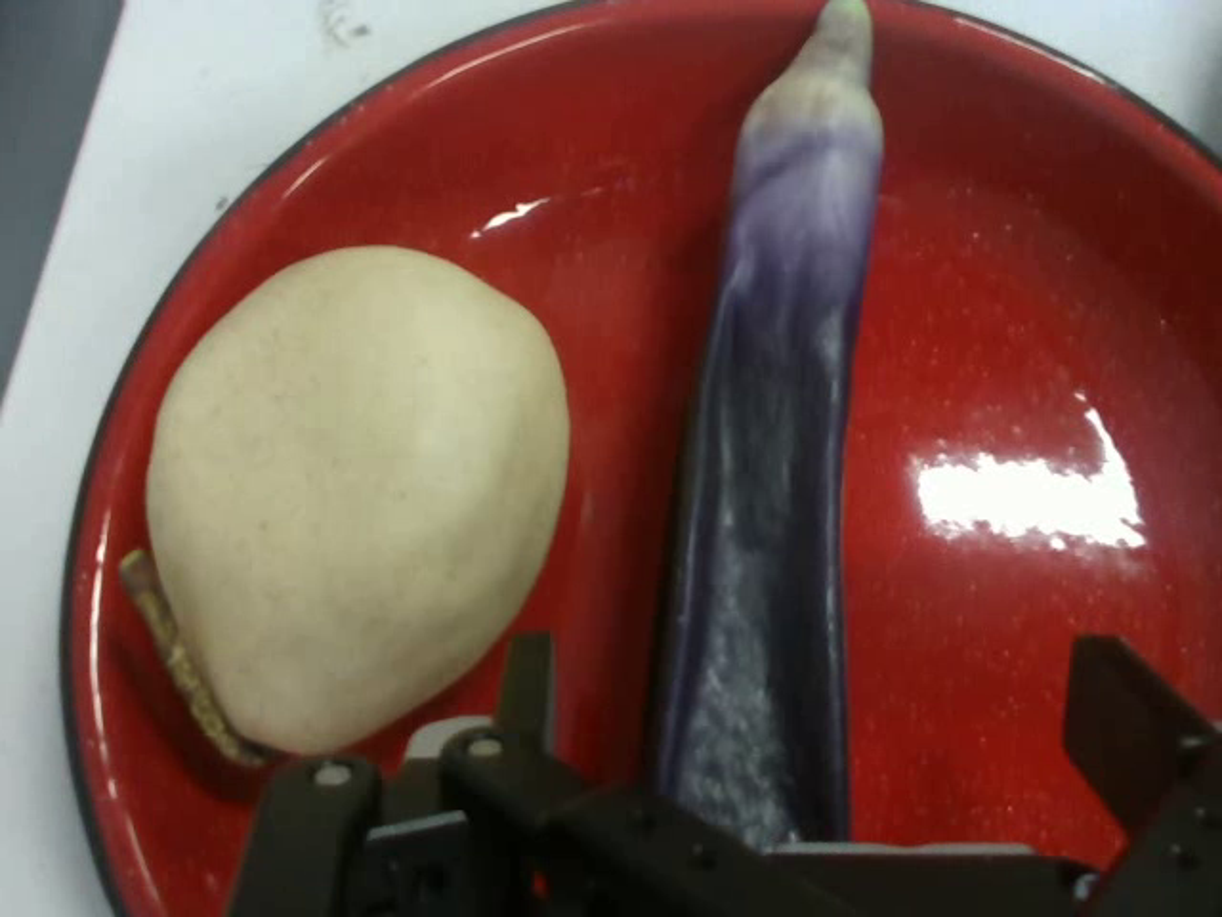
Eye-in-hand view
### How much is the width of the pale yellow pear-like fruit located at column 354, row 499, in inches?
3.3 in.

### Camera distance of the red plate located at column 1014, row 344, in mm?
254 mm.

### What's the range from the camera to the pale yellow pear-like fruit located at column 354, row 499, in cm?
19.0 cm.

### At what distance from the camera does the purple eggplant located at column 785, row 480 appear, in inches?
8.3 in.

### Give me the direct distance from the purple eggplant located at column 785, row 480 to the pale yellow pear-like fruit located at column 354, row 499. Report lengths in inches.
3.0 in.

